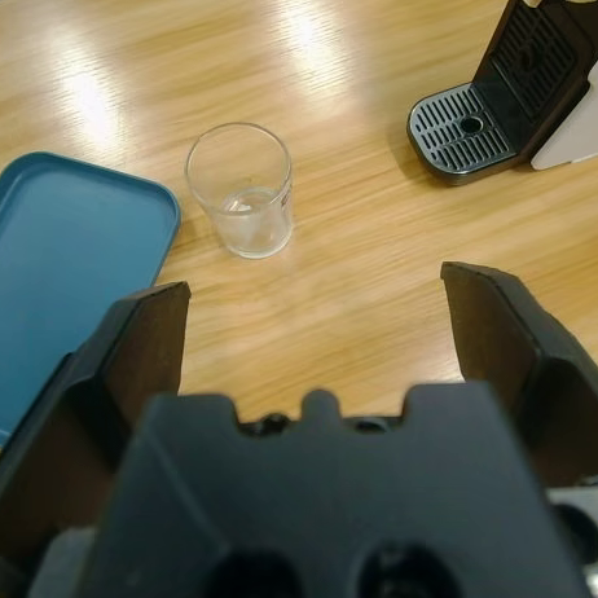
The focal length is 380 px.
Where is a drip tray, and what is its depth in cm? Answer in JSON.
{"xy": [454, 132], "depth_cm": 33.5}
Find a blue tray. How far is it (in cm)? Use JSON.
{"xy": [66, 236], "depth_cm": 33.7}
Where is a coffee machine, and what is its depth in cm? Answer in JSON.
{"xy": [581, 74], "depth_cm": 24.6}
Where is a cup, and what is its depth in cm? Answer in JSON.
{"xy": [237, 170], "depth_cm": 33.0}
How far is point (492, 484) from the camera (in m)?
0.046
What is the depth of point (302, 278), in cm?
32.8
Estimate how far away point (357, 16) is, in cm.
40.2
